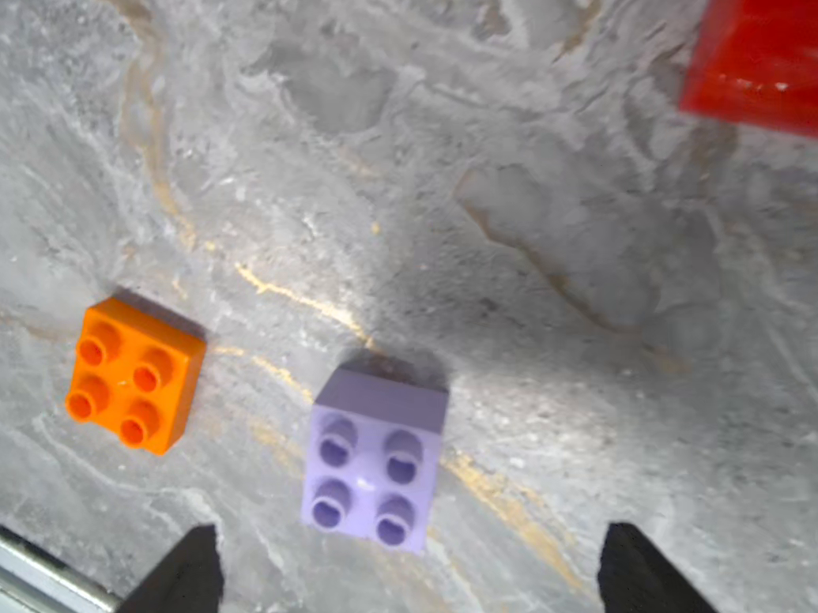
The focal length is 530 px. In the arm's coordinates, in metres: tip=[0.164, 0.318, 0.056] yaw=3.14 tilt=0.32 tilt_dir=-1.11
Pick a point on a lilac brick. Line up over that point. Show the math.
Lilac brick: at (378, 421)
Going straight down, the gripper lands at: (439, 459)
Offset right in the picture ≈ -0.015 m
Offset up in the picture ≈ 0.008 m
Picture right, in the arm's axes = (cos(yaw), sin(yaw)) = (cos(3.14), sin(3.14)) = (-1.000, 0.002)
Picture up, in the arm's axes = (-sin(yaw), cos(yaw)) = (-0.002, -1.000)
Move = offset right * picture right + offset up * picture up = -0.015 * (-1.000, 0.002) + 0.008 * (-0.002, -1.000) = (0.015, -0.008) m
Target = tip + move = (0.164, 0.318) + (0.015, -0.008) = (0.179, 0.310) m
Length of the move = sqrt(0.015^2 + (-0.008)^2) = 0.017 m
Lined up to begin with (within 0.02 m)? 0.017 < 0.02, so yes
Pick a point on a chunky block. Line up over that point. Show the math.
Chunky block: at (136, 372)
Going straight down, the gripper lands at: (439, 459)
Offset right in the picture ≈ -0.082 m
Offset up in the picture ≈ 0.012 m
Picture right, in the arm's axes = (cos(yaw), sin(yaw)) = (cos(3.14), sin(3.14)) = (-1.000, 0.002)
Picture up, in the arm's axes = (-sin(yaw), cos(yaw)) = (-0.002, -1.000)
Move = offset right * picture right + offset up * picture up = -0.082 * (-1.000, 0.002) + 0.012 * (-0.002, -1.000) = (0.082, -0.012) m
Target = tip + move = (0.164, 0.318) + (0.082, -0.012) = (0.246, 0.306) m
Length of the move = sqrt(0.082^2 + (-0.012)^2) = 0.083 m
Lined up to begin with (within 0.02 m)? 0.083 >= 0.02, so no
